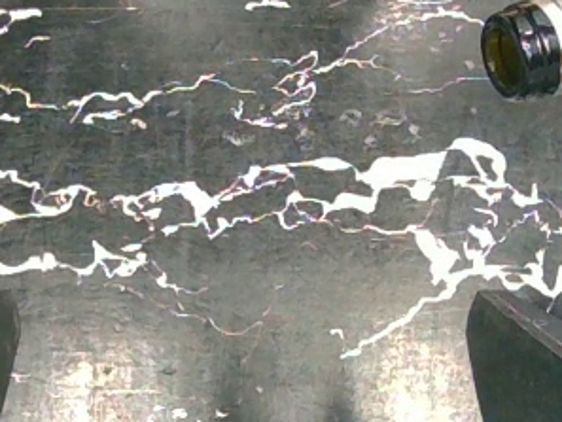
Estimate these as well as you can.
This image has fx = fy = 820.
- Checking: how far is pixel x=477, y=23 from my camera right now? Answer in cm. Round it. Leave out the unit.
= 31
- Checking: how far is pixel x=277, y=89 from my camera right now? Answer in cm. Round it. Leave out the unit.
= 30
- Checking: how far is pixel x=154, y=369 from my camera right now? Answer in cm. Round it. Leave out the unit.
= 27
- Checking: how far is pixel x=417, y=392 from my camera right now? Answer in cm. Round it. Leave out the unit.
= 27
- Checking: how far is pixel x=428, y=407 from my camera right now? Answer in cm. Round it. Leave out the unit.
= 27
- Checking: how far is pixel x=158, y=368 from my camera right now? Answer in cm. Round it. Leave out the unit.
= 27
